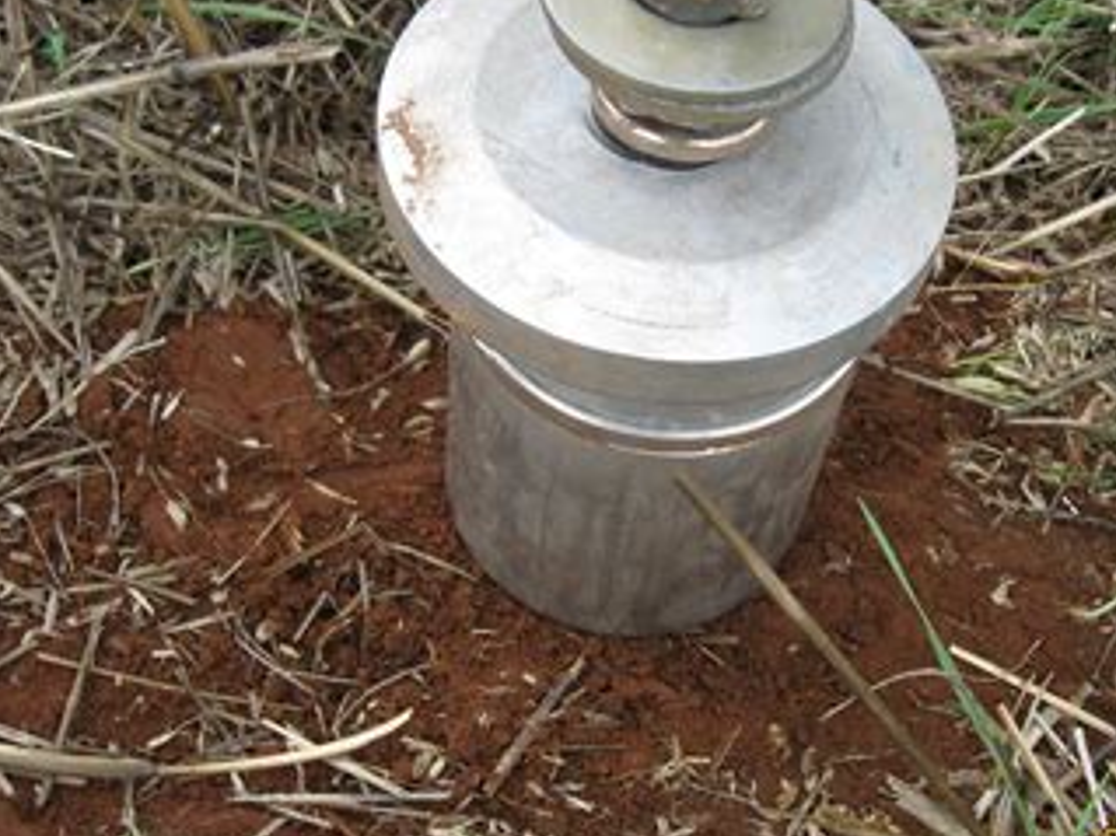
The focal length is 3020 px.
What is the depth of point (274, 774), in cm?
71.0
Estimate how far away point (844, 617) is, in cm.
74.2
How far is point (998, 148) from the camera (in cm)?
84.5
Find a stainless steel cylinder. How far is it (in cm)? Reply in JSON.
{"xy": [645, 299], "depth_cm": 62.2}
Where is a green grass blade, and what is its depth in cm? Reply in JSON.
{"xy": [963, 690], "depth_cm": 61.8}
